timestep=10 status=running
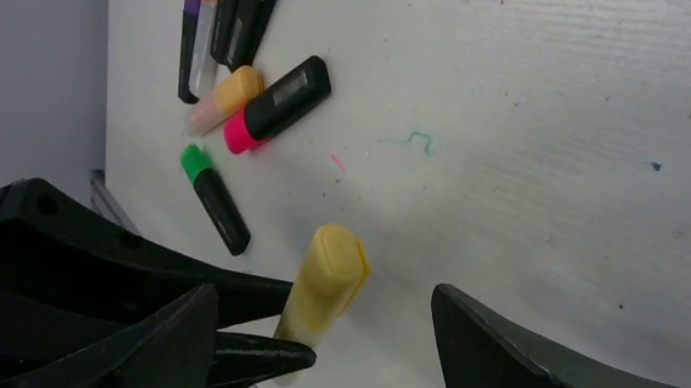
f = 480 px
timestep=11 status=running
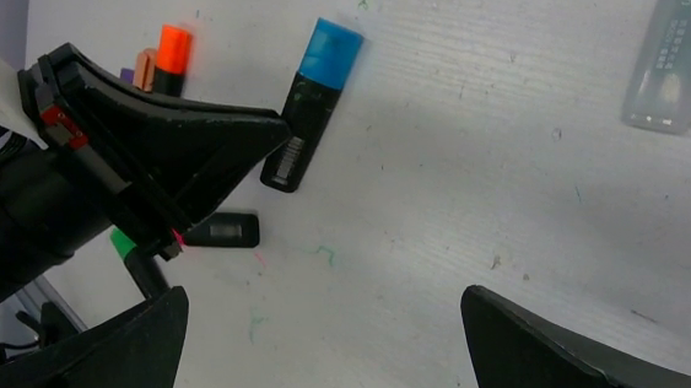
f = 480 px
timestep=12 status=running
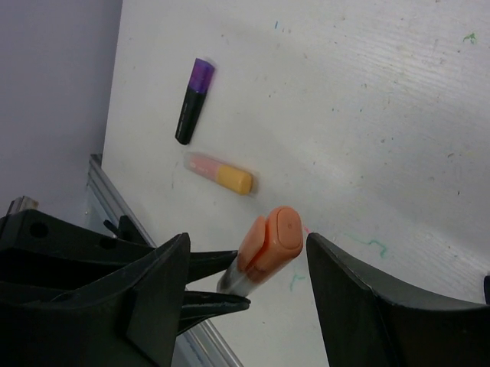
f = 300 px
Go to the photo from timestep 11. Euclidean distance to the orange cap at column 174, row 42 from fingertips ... 29.0 centimeters
